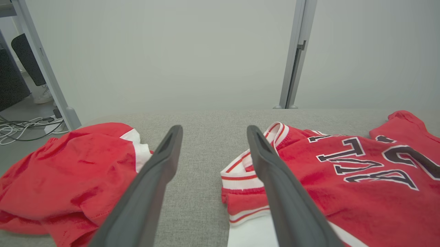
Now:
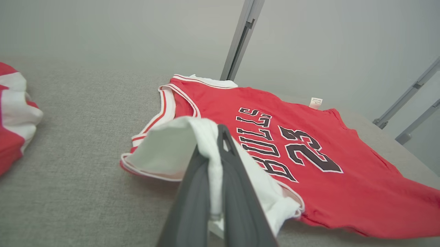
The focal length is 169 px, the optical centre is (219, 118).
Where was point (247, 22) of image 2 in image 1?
[298, 44]
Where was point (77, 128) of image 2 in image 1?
[181, 167]
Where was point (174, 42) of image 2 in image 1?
[231, 79]
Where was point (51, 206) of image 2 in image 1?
[177, 235]
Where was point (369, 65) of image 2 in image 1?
out of view
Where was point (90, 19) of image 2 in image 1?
[165, 76]
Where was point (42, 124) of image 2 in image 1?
hidden
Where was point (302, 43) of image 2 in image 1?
[364, 49]
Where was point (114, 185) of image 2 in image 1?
[221, 216]
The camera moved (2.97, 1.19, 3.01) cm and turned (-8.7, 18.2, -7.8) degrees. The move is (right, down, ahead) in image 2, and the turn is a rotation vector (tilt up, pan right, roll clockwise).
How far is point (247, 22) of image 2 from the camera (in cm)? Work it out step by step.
In image 1: (298, 44)
Lens distortion: small
With the camera's turn undone = (298, 44) rotated by (8.7, -18.2, 7.8) degrees = (253, 28)
Shift in x = 253 - 247 = 6 px, too small to triangulate
Estimated depth ≈ 61.4 cm
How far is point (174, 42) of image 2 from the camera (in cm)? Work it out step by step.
In image 1: (231, 79)
Lens distortion: small
With the camera's turn undone = (231, 79) rotated by (8.7, -18.2, 7.8) degrees = (183, 48)
Shift in x = 183 - 174 = 9 px, too small to triangulate
Estimated depth ≈ 60.9 cm
